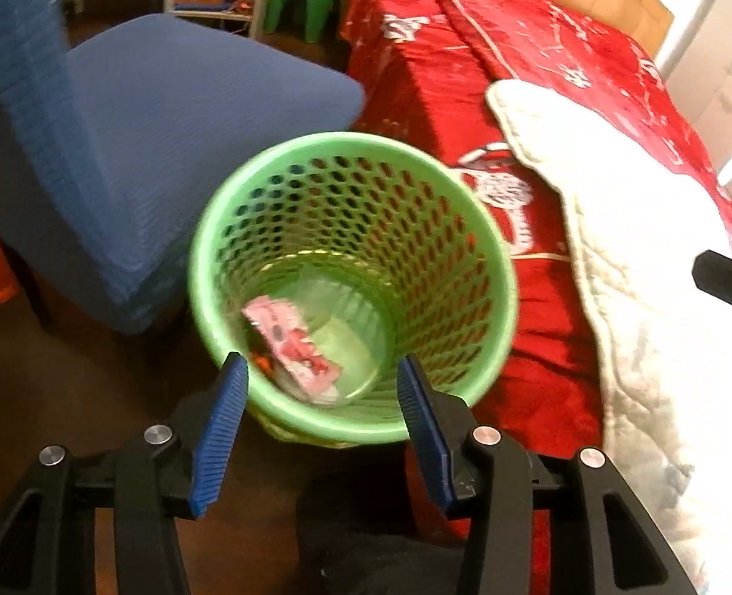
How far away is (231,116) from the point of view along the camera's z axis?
34.1 cm

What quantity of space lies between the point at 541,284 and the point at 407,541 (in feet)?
0.903

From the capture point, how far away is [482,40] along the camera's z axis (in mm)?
569

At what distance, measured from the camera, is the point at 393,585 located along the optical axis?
22.2 cm

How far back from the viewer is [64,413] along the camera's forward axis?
49.2 cm

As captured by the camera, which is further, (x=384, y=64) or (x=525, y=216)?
(x=384, y=64)

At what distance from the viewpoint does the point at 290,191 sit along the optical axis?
35.2cm

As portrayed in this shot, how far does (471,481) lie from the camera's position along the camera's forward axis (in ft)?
0.225

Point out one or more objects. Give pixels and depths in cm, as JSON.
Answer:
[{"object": "red bedspread", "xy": [533, 57], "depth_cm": 57.0}, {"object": "blue chair", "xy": [174, 118], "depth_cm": 31.4}, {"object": "round green plastic waste basket", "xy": [448, 264], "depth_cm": 39.2}, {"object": "pink wrapper", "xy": [293, 346], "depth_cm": 42.0}]

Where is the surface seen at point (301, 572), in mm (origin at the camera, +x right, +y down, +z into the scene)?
(-95, 482, 515)

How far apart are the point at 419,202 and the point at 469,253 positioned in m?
0.077

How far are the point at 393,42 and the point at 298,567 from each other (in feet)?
3.232

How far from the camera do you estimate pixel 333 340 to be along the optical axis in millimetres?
509

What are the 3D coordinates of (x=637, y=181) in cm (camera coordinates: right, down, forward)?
(37.8, -14.5, 39.5)

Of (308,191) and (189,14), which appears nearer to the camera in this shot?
(308,191)

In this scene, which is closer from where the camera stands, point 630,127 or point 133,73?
point 133,73

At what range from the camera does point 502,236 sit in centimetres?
33.3

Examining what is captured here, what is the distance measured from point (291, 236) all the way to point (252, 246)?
71mm
